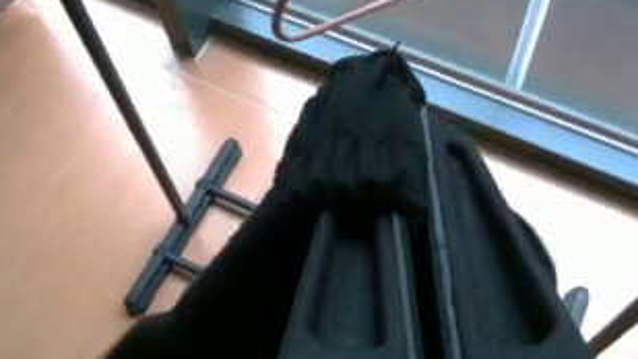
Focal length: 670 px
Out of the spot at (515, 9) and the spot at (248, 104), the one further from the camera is the spot at (248, 104).
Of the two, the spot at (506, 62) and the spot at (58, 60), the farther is the spot at (58, 60).
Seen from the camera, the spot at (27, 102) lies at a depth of 5.2 feet.
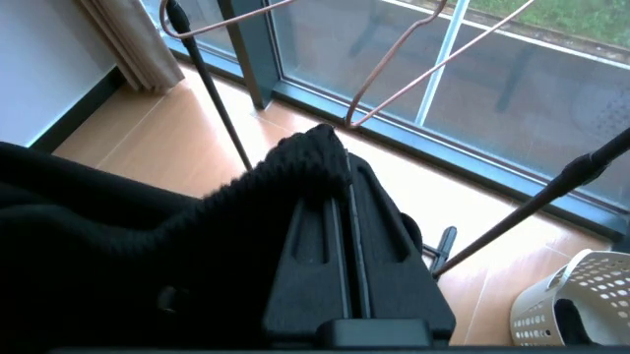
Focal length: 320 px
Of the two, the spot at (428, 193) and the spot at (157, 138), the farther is the spot at (157, 138).
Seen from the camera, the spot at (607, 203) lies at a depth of 3.8 feet.
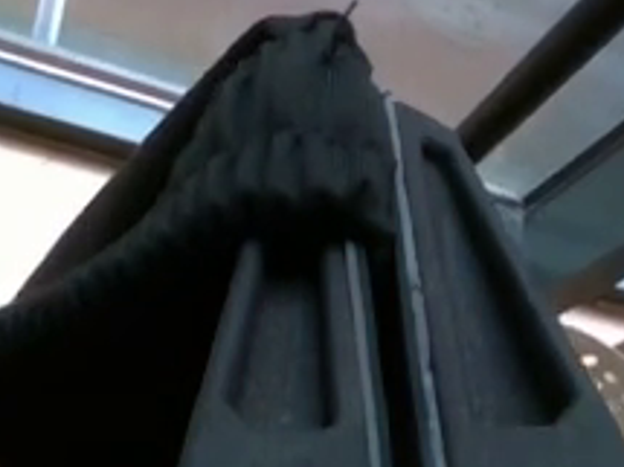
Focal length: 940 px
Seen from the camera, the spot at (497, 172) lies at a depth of 4.8 feet.
